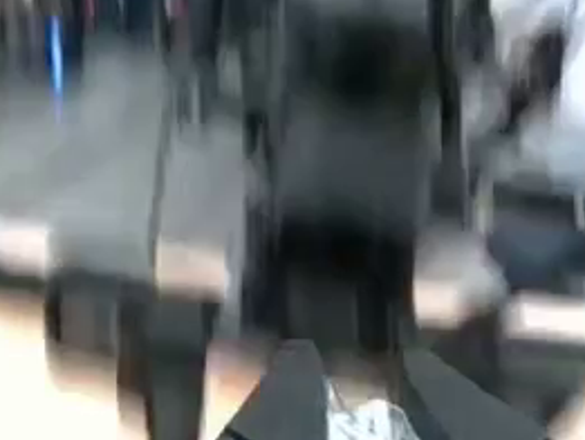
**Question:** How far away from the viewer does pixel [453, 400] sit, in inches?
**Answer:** Pixel [453, 400] sits about 3.3 in away.

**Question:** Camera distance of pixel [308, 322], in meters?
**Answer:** Maybe 0.241 m.

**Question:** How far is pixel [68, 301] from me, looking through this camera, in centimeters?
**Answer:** It's about 23.3 cm away.

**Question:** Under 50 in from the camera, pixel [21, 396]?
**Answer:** Yes

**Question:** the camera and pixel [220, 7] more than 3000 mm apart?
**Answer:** No

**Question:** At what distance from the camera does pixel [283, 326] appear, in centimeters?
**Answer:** I'd estimate 24.3 cm.

